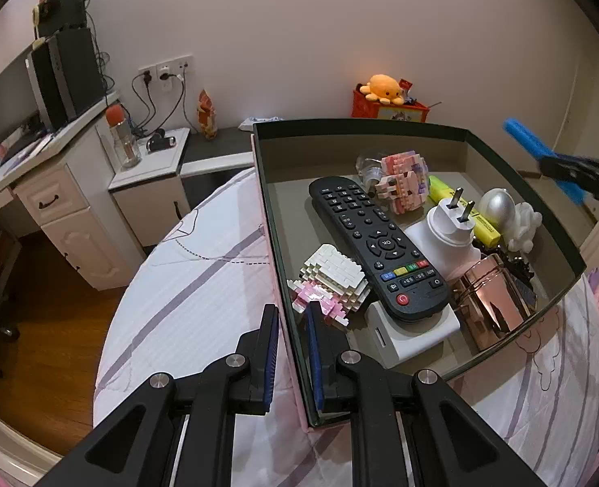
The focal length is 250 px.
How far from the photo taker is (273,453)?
9.8cm

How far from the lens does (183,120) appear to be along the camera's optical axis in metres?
0.967

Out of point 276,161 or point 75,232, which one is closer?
point 276,161

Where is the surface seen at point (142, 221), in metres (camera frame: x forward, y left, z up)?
(0.888, 0.646, 0.092)

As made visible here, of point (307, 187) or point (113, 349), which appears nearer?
point (113, 349)

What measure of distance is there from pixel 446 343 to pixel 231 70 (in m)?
1.154

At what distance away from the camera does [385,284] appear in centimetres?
13.1

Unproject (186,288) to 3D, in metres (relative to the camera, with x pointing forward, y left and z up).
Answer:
(0.164, 0.080, -0.032)

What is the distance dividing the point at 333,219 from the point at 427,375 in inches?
5.18

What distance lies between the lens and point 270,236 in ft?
0.425

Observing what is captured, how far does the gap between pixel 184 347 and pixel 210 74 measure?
3.634 ft

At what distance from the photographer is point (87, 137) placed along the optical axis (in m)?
0.567

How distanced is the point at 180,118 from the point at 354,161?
1045 mm

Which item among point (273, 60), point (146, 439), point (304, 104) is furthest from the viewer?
point (304, 104)

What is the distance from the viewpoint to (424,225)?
157mm

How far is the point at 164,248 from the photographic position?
188mm

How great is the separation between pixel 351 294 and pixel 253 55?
110.3 centimetres

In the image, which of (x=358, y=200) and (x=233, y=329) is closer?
(x=233, y=329)

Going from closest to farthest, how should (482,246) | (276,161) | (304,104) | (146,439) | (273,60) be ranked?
(146,439)
(482,246)
(276,161)
(273,60)
(304,104)

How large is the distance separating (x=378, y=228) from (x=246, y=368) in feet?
0.428

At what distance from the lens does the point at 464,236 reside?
5.38 inches

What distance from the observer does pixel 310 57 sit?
891 millimetres

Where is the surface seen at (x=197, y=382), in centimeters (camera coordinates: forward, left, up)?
(6.5, 3.2, -4.4)
